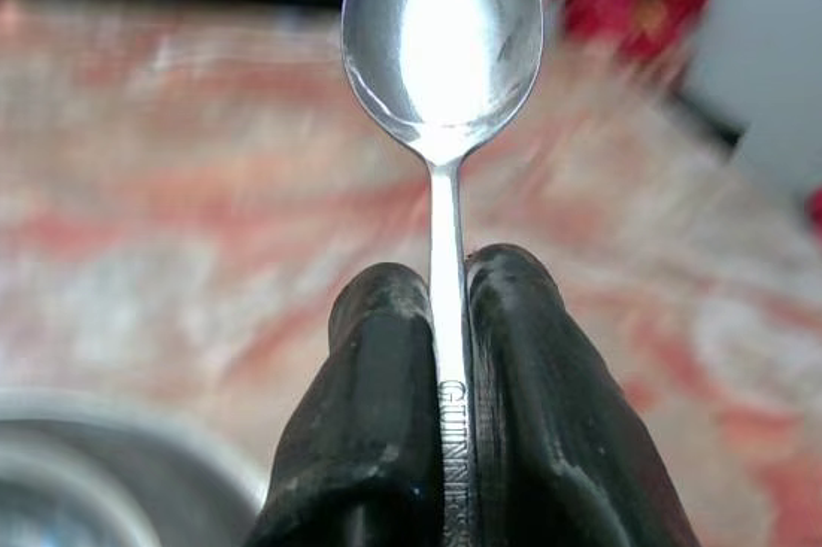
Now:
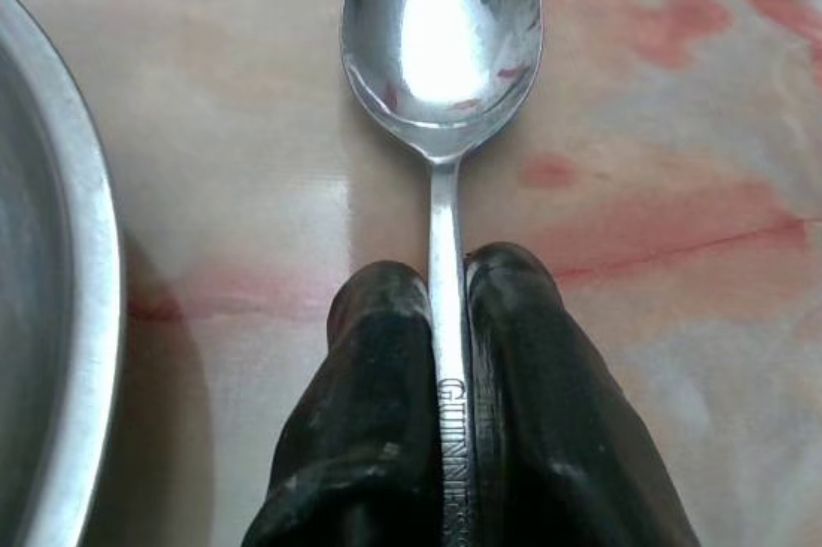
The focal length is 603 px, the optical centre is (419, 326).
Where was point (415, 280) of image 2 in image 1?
on the gripper
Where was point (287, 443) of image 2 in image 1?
on the gripper
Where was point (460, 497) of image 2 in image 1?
moved
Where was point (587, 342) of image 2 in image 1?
on the gripper
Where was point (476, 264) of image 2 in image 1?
on the gripper
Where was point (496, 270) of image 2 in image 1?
on the gripper
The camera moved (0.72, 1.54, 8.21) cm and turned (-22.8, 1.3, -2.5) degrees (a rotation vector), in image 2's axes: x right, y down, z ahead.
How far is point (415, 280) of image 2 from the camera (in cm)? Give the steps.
Same point in image 1: it moves with the camera, so can't triangulate
Estimated depth: about 9.1 cm
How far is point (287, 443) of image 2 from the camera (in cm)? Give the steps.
Same point in image 1: it moves with the camera, so can't triangulate
Estimated depth: about 6.3 cm
